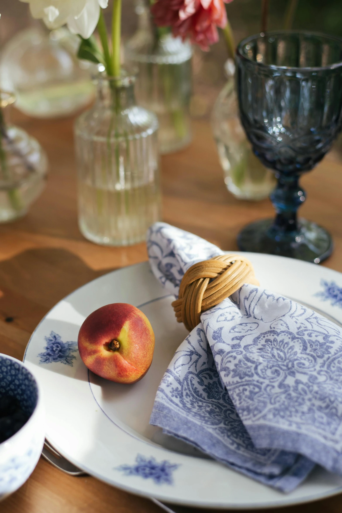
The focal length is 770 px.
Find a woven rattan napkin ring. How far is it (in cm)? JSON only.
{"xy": [210, 286], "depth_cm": 51.0}
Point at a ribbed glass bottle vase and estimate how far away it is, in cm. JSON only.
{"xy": [118, 166], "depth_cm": 63.4}
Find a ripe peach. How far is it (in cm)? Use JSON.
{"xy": [117, 342], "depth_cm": 47.8}
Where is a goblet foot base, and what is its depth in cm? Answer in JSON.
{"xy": [287, 241], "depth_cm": 65.1}
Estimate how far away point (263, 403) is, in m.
0.442
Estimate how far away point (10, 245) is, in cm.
66.8
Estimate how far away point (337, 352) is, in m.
0.466
